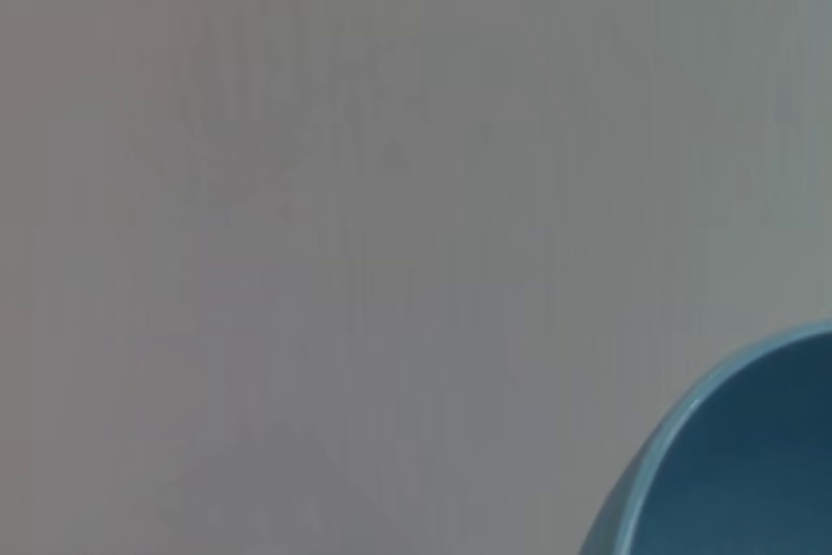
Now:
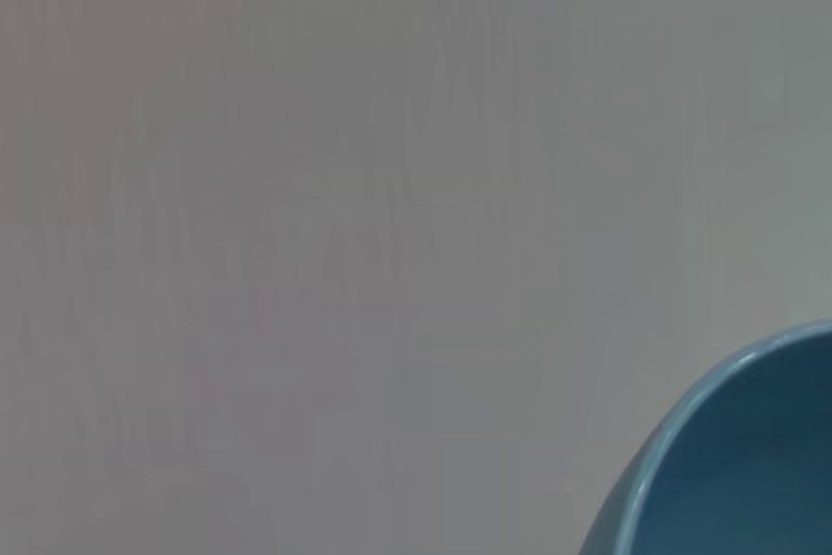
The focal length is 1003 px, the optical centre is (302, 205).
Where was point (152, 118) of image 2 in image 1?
[336, 138]
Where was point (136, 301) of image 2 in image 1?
[305, 314]
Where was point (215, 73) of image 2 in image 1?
[396, 97]
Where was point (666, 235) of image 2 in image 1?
[801, 276]
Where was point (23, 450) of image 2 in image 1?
[193, 451]
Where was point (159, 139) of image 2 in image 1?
[340, 159]
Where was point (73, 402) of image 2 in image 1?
[241, 408]
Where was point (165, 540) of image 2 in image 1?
[310, 548]
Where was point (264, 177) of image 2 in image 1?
[431, 200]
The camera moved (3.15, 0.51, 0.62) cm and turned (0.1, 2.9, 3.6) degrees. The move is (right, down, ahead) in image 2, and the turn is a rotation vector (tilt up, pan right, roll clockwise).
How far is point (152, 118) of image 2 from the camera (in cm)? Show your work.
In image 1: (336, 138)
Lens distortion: small
Corrected for the turn = (336, 138) rotated by (-0.1, -2.9, -3.6) degrees = (281, 139)
Disparity in x = 281 − 152 = 129 px
Pixels from centre = 281 − 302 = -21 px
Depth = (focal length × move right − pixels from centre × move ahead) / disparity = (1003 × 3.15 − (-21) × 0.62) / 129 = (3159.45 − (-13.02)) / 129 = 3172.47 / 129 = 24.6 cm
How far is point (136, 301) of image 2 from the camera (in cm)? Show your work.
In image 1: (305, 314)
Lens distortion: small
Corrected for the turn = (305, 314) rotated by (-0.1, -2.9, -3.6) degrees = (261, 317)
Disparity in x = 261 − 136 = 125 px
Pixels from centre = 261 − 302 = -41 px
Depth = (focal length × move right − pixels from centre × move ahead) / disparity = (1003 × 3.15 − (-41) × 0.62) / 125 = (3159.45 − (-25.42)) / 125 = 3184.87 / 125 = 25.5 cm
